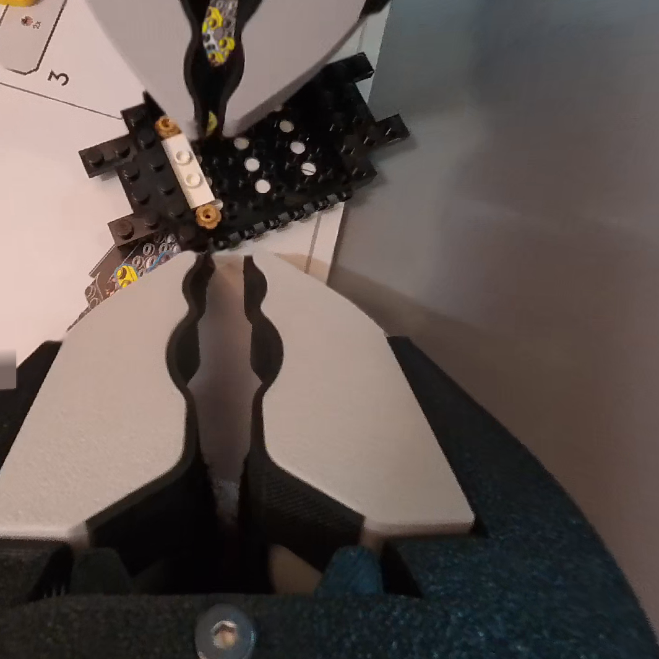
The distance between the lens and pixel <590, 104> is 19.7 cm.
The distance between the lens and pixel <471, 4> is 19.0 cm.
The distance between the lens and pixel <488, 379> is 16.8 cm.
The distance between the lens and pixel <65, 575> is 5.9 cm.
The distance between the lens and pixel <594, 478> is 17.3 cm.
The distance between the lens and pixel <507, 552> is 6.9 cm.
